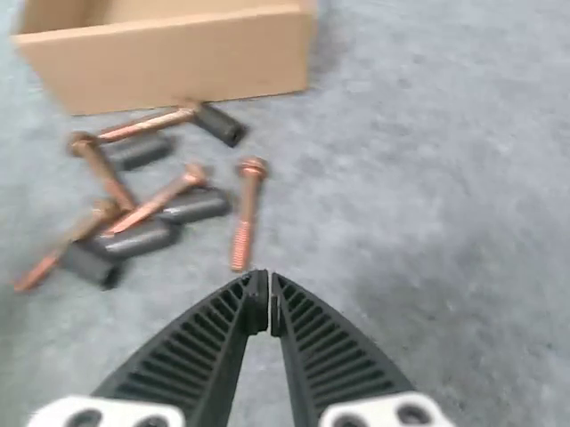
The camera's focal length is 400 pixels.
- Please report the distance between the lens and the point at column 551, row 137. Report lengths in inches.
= 10.5
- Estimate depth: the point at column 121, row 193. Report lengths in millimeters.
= 260
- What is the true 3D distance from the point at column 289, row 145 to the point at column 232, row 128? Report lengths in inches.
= 1.6
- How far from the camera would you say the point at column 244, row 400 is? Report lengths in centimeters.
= 20.7
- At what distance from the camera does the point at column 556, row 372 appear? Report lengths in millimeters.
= 203
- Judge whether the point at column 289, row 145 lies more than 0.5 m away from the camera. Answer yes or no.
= no
